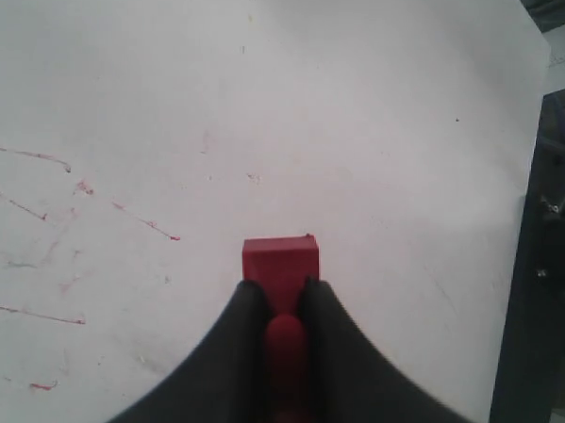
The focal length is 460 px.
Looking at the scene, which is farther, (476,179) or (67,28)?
(476,179)

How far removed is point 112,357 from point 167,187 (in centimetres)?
8.5

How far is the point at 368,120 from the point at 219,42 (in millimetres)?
128

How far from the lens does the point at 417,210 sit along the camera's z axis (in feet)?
1.195

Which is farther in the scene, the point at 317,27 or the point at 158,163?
the point at 317,27

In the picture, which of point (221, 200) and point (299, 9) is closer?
point (221, 200)

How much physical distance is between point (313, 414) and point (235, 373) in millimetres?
32

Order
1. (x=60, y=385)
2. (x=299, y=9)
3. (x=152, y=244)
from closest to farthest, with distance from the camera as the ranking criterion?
1. (x=60, y=385)
2. (x=152, y=244)
3. (x=299, y=9)

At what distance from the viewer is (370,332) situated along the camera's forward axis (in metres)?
0.317

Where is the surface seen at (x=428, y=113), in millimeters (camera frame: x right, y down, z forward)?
(123, -83, 391)

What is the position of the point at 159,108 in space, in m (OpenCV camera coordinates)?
(-0.065, -0.055, 0.244)

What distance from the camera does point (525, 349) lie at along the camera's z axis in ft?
1.423

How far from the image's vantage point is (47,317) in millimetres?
201

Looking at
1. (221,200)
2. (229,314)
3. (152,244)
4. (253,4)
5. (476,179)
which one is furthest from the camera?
(476,179)

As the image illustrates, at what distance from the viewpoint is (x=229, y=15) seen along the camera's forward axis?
11.04 inches

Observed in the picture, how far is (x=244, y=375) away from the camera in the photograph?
0.253 feet

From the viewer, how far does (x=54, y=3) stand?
21.8 centimetres

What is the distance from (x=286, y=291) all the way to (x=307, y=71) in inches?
9.08

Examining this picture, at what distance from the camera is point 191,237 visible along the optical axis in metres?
0.246

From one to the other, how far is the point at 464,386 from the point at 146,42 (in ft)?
1.096

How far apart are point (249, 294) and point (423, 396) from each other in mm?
45

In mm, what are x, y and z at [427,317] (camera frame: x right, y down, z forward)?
(109, 80, 355)

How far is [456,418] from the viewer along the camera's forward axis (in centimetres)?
6.5
